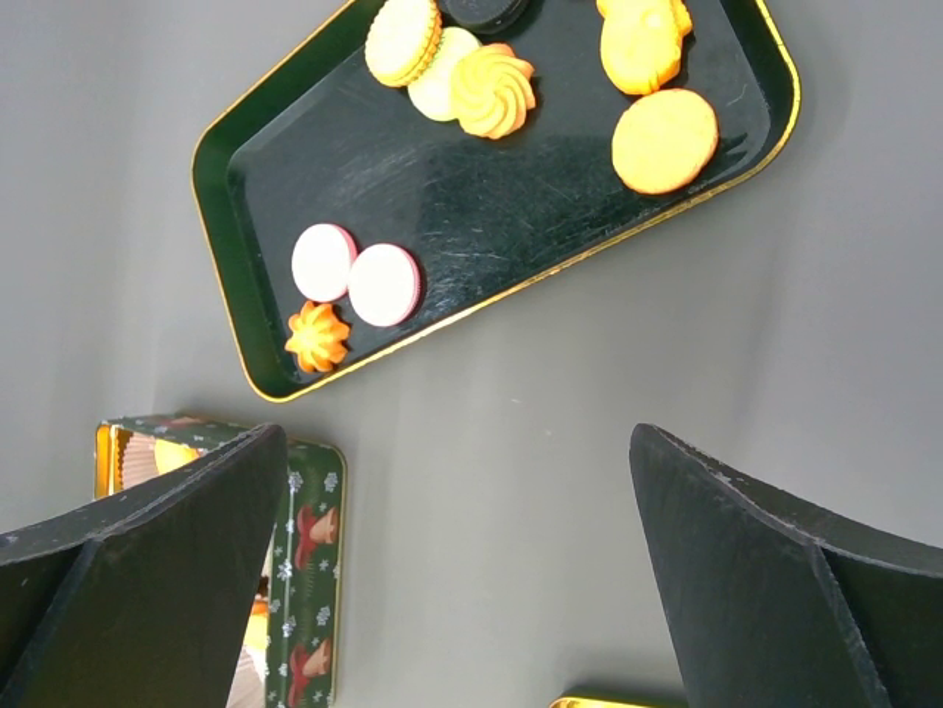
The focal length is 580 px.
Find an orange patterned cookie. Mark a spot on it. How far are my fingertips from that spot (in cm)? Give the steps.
Where the fingertips would meet: at (456, 437), depth: about 14.9 cm
Orange patterned cookie: at (492, 92), depth: about 26.7 cm
Forward = object depth - fingertip depth = 26.7 - 14.9 = 11.8 cm
Right of the fingertips: about 1.4 cm
Down from the fingertips: about -14.4 cm
Total distance = sqrt(forward^2 + right^2 + down^2) = sqrt(11.8^2 + 1.4^2 + (-14.4)^2) = 18.7 cm
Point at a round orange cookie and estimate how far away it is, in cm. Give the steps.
Pixel: (666, 136)
Opposite edges: (630, 107), (698, 175)
Span in pixels = sqrt((698 - 630)^2 + (175 - 107)^2) = 96 px
Physical span: about 4.1 cm
Distance = focal length * physical span / span in pixels = 580 * 4.1 / 96 = 24.8 cm
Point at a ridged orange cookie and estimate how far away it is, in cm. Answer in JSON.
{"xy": [404, 36], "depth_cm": 29.1}
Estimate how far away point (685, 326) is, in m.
0.250
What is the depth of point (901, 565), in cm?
6.2
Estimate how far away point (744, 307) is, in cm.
23.9
